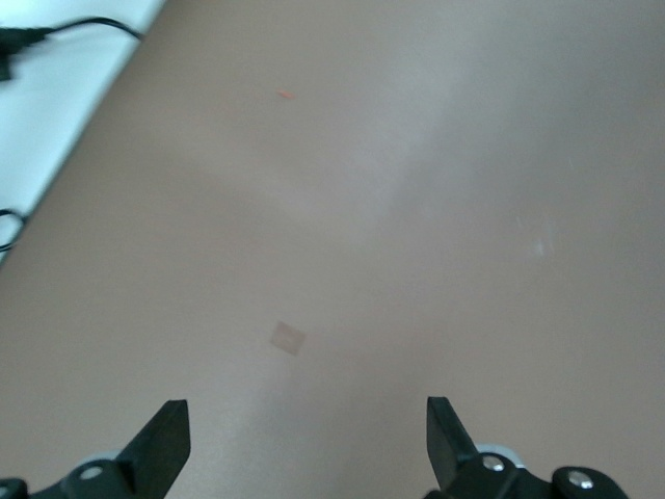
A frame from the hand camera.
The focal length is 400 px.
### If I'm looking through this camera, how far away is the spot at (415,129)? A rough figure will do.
The camera depth at the spot at (415,129) is 15 inches.

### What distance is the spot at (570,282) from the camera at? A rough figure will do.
The distance from the camera to the spot at (570,282) is 14 inches.

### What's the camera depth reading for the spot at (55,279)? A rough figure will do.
The estimated depth of the spot at (55,279) from the camera is 16 inches.

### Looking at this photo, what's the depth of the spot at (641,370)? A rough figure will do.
The distance between the camera and the spot at (641,370) comes out to 14 inches.

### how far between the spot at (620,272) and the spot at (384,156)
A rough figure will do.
The distance from the spot at (620,272) to the spot at (384,156) is 9 inches.

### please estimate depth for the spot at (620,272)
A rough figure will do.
The camera depth at the spot at (620,272) is 14 inches.

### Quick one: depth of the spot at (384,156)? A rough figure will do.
The spot at (384,156) lies at roughly 15 inches from the camera.

